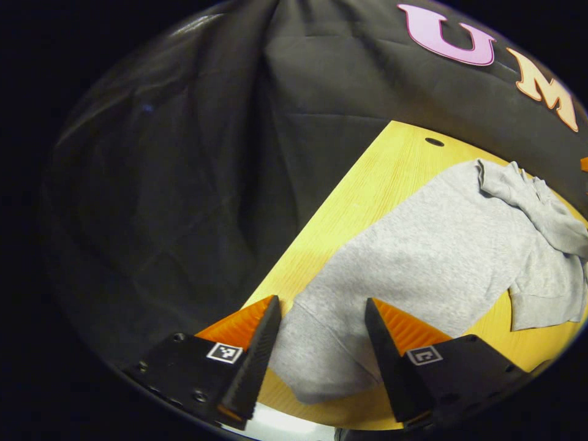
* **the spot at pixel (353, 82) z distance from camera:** 41.6 cm
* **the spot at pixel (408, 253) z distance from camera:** 16.2 cm
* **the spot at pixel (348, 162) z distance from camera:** 63.2 cm
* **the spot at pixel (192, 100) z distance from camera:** 32.3 cm
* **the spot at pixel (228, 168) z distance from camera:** 53.1 cm
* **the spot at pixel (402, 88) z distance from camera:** 37.1 cm
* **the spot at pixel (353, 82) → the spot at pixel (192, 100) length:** 43.5 cm
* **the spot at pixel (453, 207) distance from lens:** 19.8 cm
